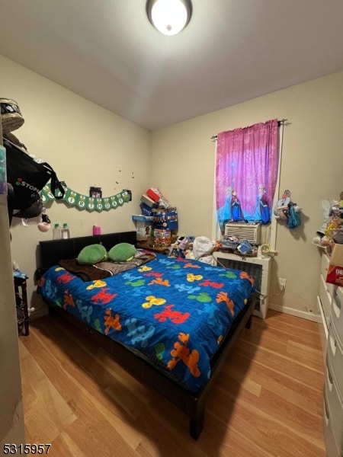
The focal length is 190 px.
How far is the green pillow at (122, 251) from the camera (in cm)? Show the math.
Edge pixels: (107, 254), (136, 250)
True size ≈ 37.1 cm
Apparent size = √((136 − 107)² + (254 − 250)²) = 29 px
Distance = focal length × true size / apparent size = 190 × 37.1 / 29 = 243.1 cm
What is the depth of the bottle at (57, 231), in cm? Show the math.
Edge pixels: (56, 223), (57, 239)
True size ≈ 20.5 cm
Apparent size = √((57 − 56)² + (239 − 223)²) = 16 px
Distance = focal length × true size / apparent size = 190 × 20.5 / 16 = 243.4 cm
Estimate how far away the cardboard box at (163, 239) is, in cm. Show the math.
Edge pixels: (162, 228), (162, 248)
True size ≈ 32.1 cm
Apparent size = 248 − 228 = 20 px
Distance = focal length × true size / apparent size = 190 × 32.1 / 20 = 304.9 cm
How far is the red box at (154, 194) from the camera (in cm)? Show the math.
Edge pixels: (147, 189), (160, 199)
True size ≈ 29.1 cm
Apparent size = √((160 − 147)² + (199 − 189)²) = 16 px
Distance = focal length × true size / apparent size = 190 × 29.1 / 16 = 345.6 cm
